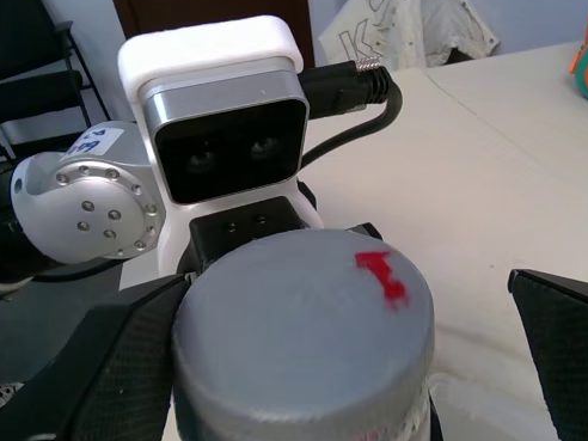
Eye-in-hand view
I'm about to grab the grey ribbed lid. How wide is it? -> About 4.8 centimeters.
